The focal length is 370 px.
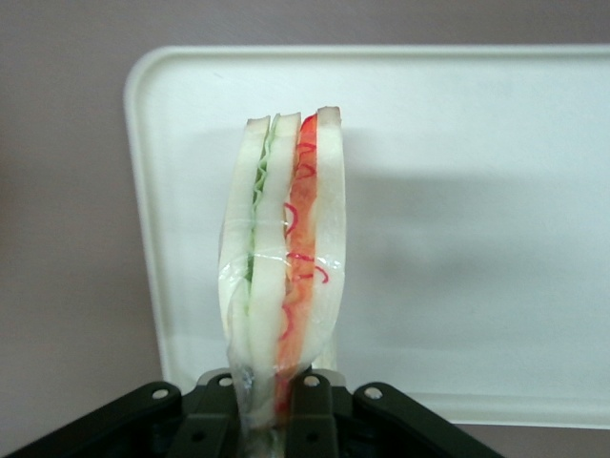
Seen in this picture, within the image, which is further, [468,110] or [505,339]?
[505,339]

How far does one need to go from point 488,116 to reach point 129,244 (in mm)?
257

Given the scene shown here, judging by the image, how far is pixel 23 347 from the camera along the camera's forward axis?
30.0 cm

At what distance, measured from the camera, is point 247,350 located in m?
0.12

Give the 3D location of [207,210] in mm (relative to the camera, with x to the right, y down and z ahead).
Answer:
(-69, -16, 254)

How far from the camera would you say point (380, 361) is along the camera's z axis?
28.6 centimetres

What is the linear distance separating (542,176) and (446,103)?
0.261 ft

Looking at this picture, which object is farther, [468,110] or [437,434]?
[468,110]

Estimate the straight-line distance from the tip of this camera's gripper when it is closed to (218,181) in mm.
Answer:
130

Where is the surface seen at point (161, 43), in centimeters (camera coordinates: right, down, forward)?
(-8.9, -11.6, 22.4)

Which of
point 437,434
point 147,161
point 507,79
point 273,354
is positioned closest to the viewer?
point 437,434

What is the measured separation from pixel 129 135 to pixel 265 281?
0.17 metres

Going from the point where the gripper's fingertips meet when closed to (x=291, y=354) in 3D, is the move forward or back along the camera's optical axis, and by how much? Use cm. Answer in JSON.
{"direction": "back", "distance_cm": 4.3}

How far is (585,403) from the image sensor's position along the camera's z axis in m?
0.29

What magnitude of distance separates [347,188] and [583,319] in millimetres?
197

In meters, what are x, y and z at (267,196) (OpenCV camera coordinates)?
(-0.016, -0.015, 0.146)

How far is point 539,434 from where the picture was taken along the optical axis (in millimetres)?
300

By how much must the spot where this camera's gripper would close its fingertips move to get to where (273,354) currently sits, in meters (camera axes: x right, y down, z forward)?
(0.001, -0.013, -0.043)

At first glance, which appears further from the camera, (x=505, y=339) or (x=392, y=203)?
(x=505, y=339)

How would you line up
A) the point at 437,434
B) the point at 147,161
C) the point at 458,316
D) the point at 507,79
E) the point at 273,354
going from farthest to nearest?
the point at 458,316, the point at 147,161, the point at 507,79, the point at 273,354, the point at 437,434

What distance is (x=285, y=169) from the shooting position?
0.15 m

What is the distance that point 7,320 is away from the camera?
29.3 centimetres

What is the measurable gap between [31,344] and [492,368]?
14.46 inches

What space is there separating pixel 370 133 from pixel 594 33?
0.14 m

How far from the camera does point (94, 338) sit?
29.4 centimetres

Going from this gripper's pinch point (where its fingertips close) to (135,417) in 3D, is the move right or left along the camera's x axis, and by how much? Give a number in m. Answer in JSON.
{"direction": "left", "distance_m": 0.034}

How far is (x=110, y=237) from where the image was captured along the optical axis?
26.6cm
